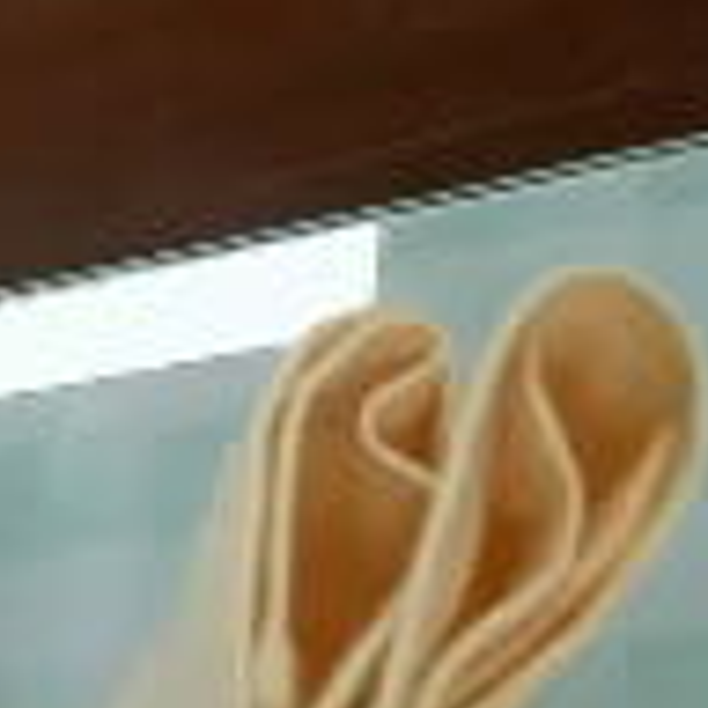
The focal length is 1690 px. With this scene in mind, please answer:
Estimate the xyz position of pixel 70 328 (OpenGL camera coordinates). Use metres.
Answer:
(-0.091, 0.008, -0.543)

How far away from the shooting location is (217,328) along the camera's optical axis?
0.511 meters

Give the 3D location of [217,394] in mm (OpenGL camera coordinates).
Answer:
(-40, -12, -496)

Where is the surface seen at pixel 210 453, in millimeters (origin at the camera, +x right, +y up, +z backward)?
(-41, -29, -488)

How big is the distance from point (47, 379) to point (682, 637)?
23.3cm

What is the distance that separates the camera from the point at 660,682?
39.1 centimetres

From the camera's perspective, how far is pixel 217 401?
1.623ft

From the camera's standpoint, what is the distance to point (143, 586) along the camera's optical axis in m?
0.478

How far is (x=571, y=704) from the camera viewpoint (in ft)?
1.310

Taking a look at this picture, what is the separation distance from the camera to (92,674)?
0.474 m

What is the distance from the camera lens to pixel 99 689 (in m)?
0.470

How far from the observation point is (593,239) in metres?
0.453

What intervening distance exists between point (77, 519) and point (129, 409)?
1.46 inches

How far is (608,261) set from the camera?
0.449 metres
